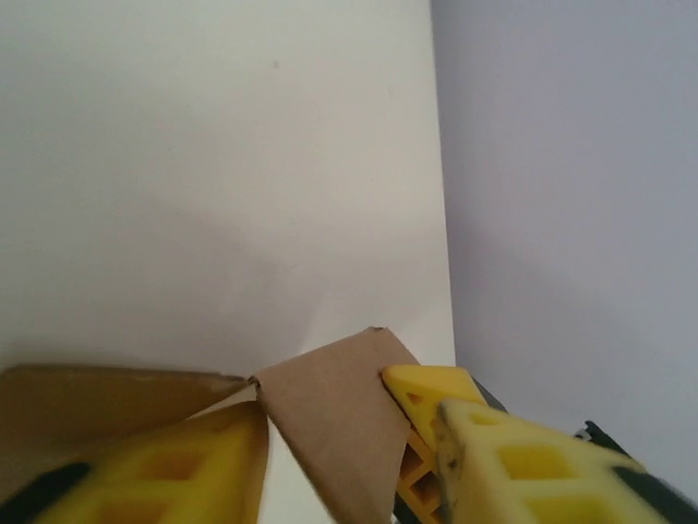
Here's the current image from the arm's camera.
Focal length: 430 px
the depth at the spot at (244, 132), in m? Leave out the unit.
0.279
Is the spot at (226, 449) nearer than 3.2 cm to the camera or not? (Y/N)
N
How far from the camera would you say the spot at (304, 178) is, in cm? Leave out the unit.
33.6
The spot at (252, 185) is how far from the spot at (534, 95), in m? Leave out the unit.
0.456
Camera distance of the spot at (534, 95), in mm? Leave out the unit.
567
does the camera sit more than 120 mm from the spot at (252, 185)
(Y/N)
Y
